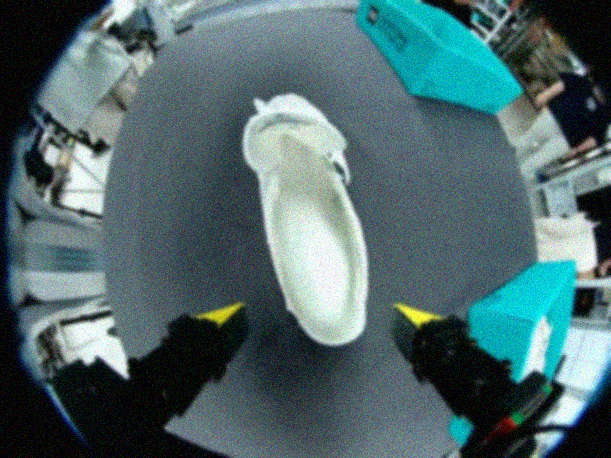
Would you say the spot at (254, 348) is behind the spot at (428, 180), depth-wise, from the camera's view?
nope

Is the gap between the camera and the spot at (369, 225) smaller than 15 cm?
nope

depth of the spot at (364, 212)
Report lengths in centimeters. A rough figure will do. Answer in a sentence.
I'd estimate 26 cm.

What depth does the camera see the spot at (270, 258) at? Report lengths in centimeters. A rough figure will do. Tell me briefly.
Roughly 24 cm.

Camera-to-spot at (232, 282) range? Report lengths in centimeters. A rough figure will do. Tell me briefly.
Close to 24 cm.

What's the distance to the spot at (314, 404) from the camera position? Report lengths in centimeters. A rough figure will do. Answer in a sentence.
It's roughly 22 cm from the lens.

